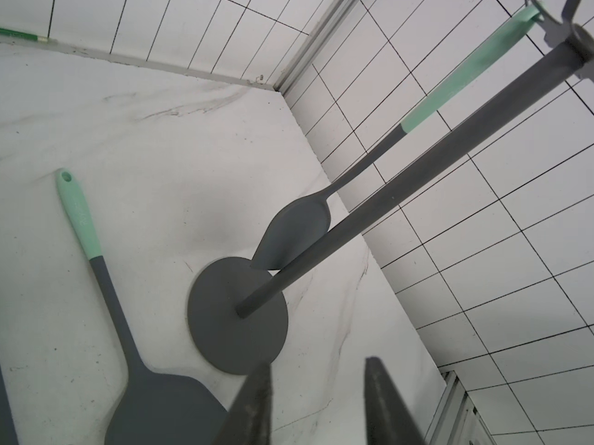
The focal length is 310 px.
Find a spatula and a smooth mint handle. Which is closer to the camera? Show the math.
Spatula: pixel (168, 417), depth ≈ 28.7 cm
Smooth mint handle: pixel (70, 191), depth ≈ 33.3 cm
Comparison: 28.7 < 33.3
Closer to the camera: spatula
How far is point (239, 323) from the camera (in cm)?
38.7
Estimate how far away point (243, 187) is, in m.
0.512
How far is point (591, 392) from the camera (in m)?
0.486
